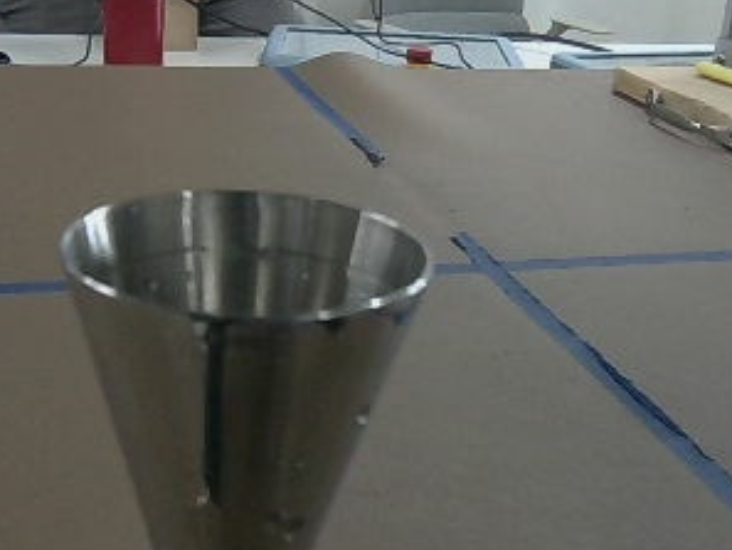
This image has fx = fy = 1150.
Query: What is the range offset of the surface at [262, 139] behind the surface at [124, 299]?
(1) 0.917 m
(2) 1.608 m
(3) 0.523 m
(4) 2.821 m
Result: 3
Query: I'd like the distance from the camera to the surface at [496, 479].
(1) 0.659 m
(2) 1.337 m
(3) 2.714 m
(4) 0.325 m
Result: 4
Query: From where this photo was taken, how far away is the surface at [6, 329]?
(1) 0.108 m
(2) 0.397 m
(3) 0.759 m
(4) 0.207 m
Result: 2
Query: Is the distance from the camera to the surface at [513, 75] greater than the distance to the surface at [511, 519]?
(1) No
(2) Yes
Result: 2
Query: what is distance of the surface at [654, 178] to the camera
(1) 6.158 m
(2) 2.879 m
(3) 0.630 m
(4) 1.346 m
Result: 3
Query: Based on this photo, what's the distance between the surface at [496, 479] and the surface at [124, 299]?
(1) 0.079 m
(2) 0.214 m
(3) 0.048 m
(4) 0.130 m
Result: 2
